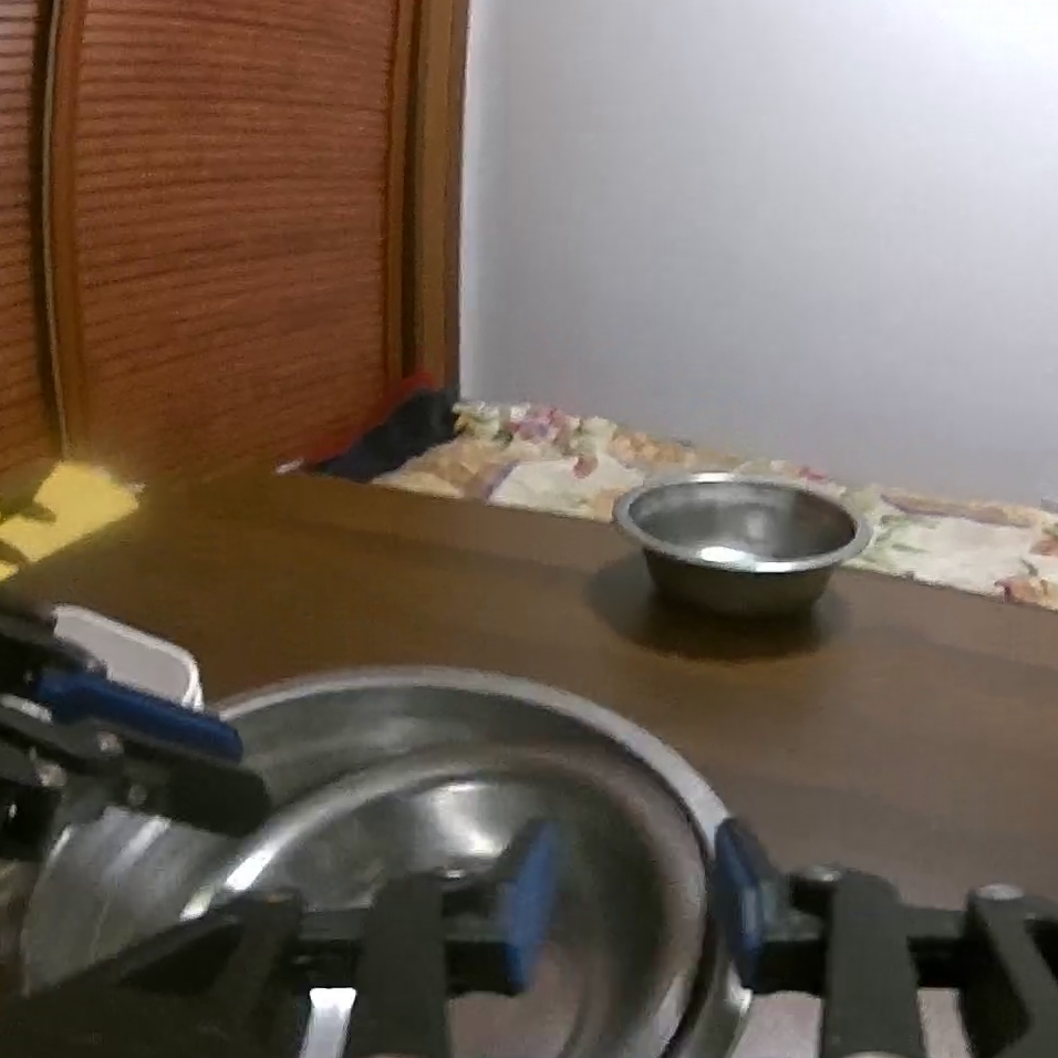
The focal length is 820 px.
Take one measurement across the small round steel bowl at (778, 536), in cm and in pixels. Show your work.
True size ~ 10.4 cm
Edges: (628, 535), (857, 556)
Size in pixels = sqrt((857 - 628)**2 + (556 - 535)**2) = 230 px
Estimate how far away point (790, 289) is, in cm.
191.1
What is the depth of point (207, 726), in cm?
18.9
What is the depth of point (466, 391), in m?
2.402
